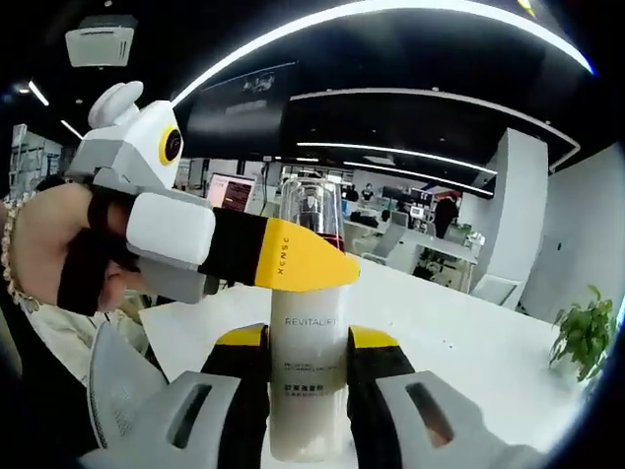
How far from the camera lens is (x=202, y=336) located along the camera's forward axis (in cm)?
41.5

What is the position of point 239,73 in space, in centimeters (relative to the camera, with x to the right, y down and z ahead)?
(-111.6, -248.3, 234.6)

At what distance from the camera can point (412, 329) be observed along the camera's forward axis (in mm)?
586

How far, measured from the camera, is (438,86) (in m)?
1.758

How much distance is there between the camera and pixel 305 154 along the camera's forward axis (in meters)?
5.849

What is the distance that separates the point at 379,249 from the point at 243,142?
195.4 centimetres

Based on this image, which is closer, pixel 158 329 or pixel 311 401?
pixel 311 401

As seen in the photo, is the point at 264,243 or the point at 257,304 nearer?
the point at 264,243

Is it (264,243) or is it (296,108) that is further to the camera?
(296,108)

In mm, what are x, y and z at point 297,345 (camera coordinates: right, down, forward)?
(-7, 50, 85)

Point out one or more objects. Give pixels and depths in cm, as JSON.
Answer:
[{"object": "single skincare bottle", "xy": [311, 343], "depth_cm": 8.5}]

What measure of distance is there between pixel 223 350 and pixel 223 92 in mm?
904

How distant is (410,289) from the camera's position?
918 millimetres

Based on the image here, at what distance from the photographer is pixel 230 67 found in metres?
2.159

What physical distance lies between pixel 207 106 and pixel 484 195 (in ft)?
21.149

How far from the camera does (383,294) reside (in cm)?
83.0

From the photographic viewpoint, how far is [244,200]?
2.361ft

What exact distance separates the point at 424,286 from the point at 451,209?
3436 mm
